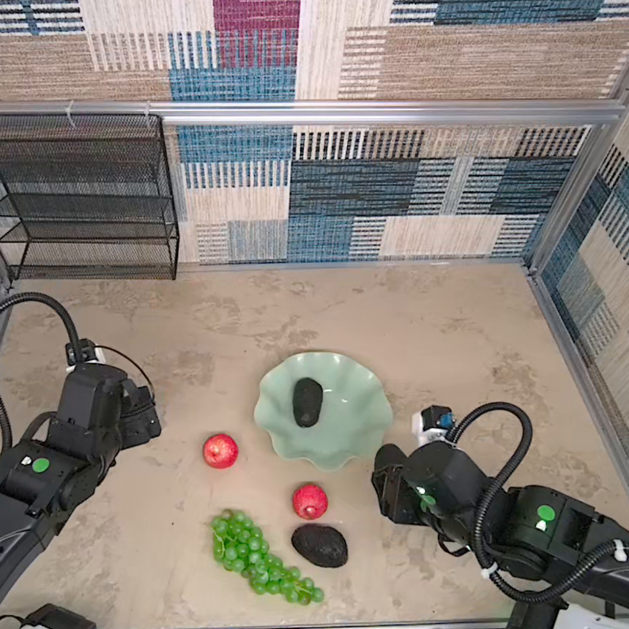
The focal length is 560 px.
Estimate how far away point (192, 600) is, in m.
0.81
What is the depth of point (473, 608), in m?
0.80
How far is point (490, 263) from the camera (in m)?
1.28
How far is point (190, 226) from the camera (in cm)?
119.0
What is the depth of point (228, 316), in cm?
115.1
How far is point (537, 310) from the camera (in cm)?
115.3
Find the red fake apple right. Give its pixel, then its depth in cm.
(310, 501), 84.4 cm
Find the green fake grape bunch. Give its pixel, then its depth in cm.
(239, 546), 81.1 cm
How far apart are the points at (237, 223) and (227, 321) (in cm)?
21.7
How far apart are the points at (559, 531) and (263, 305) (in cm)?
74.3
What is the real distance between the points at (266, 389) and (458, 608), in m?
0.44
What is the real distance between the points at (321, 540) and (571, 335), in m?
0.72
